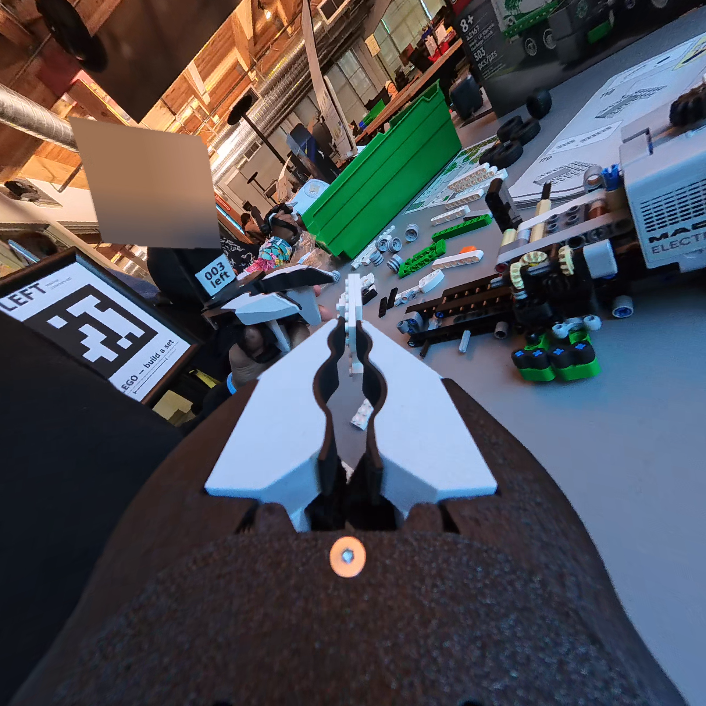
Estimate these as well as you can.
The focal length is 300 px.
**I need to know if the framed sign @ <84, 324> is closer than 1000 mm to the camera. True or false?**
True

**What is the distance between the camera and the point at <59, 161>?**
3848 mm

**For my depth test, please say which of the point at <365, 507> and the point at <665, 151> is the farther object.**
The point at <365, 507>

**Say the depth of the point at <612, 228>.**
122 mm

